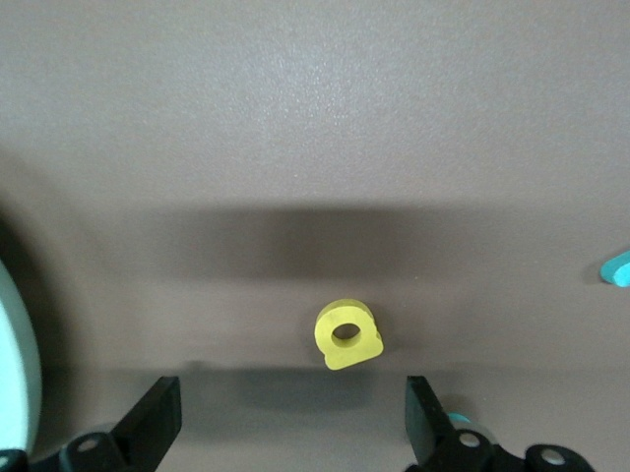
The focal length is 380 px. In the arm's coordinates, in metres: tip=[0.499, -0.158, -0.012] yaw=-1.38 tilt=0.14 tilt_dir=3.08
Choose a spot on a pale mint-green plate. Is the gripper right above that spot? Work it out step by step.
Pale mint-green plate: at (21, 371)
Spot straight below the gripper: (294, 384)
Gap right in the picture ≈ -0.092 m
Gap up in the picture ≈ 0.025 m
Picture right, in the arm's axes = (cos(yaw), sin(yaw)) = (cos(-1.38), sin(-1.38)) = (0.190, -0.982)
Picture up, in the arm's axes = (-sin(yaw), cos(yaw)) = (0.982, 0.190)
Move = gap right * picture right + gap up * picture up = -0.092 * (0.190, -0.982) + 0.025 * (0.982, 0.190) = (0.007, 0.095) m
Goal = tip + move = (0.499, -0.158) + (0.007, 0.095) = (0.506, -0.063) m
Length of the move = sqrt(0.007^2 + 0.095^2) = 0.095 m
Lined up (within 0.02 m)? 0.095 >= 0.02, so no
